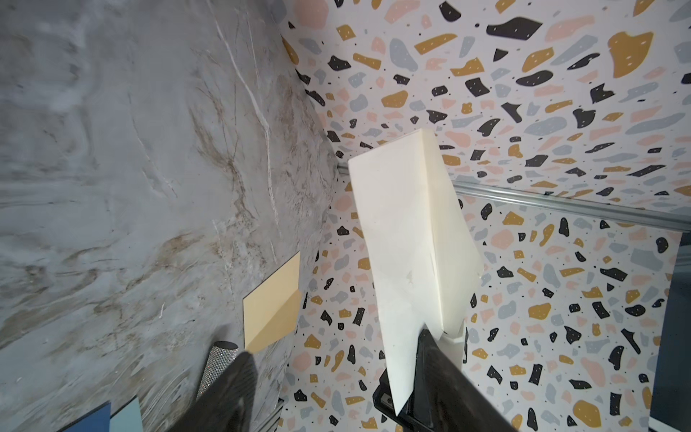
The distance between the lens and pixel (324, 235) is 824 millimeters.
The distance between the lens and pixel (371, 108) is 535 millimeters.
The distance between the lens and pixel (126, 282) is 244 millimeters.
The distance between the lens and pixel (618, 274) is 659 millimeters.
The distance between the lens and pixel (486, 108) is 451 millimeters.
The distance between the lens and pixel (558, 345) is 654 millimeters.
